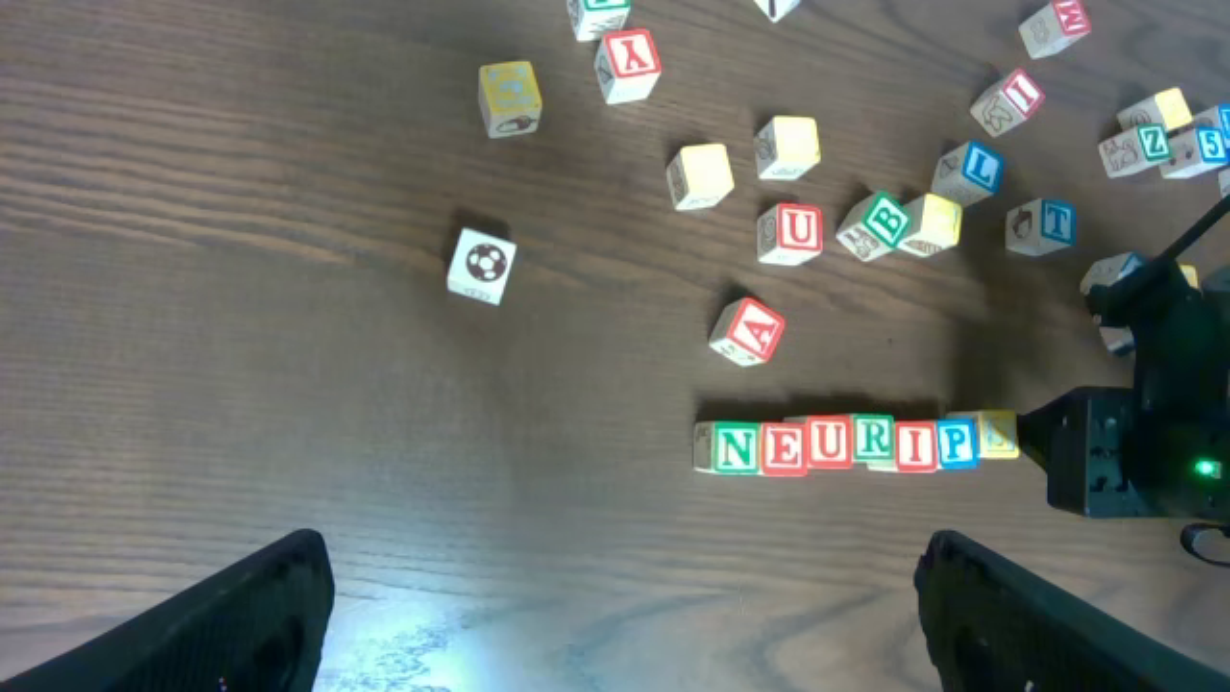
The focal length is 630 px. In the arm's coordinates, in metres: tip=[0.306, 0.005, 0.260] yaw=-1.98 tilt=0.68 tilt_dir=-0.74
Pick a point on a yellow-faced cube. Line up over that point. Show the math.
Yellow-faced cube: pixel (510, 98)
Spot straight below the gripper: (494, 488)
Offset right in the picture ≈ -0.003 m
Offset up in the picture ≈ 0.218 m
Picture right, in the arm's axes = (cos(yaw), sin(yaw)) = (cos(-1.98), sin(-1.98)) = (-0.398, -0.917)
Picture up, in the arm's axes = (-sin(yaw), cos(yaw)) = (0.917, -0.398)
Move = offset right × picture right + offset up × picture up = -0.003 × (-0.398, -0.917) + 0.218 × (0.917, -0.398) = (0.201, -0.084) m
New position = tip + move = (0.306, 0.005) + (0.201, -0.084) = (0.507, -0.079) m
Length of the move = √(0.201² + (-0.084)²) = 0.218 m
Already lined up (within 0.02 m)? 0.218 ≥ 0.02, so no
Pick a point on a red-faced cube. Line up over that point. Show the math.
Red-faced cube: pixel (792, 222)
Spot straight below the gripper: (494, 488)
Offset right in the picture ≈ 0.173 m
Offset up in the picture ≈ 0.163 m
Picture right, in the arm's axes = (cos(yaw), sin(yaw)) = (cos(-1.98), sin(-1.98)) = (-0.398, -0.917)
Picture up, in the arm's axes = (-sin(yaw), cos(yaw)) = (0.917, -0.398)
Move = offset right × picture right + offset up × picture up = 0.173 × (-0.398, -0.917) + 0.163 × (0.917, -0.398) = (0.081, -0.224) m
New position = tip + move = (0.306, 0.005) + (0.081, -0.224) = (0.387, -0.219) m
Length of the move = √(0.081² + (-0.224)²) = 0.238 m
Already lined up (within 0.02 m)? 0.238 ≥ 0.02, so no
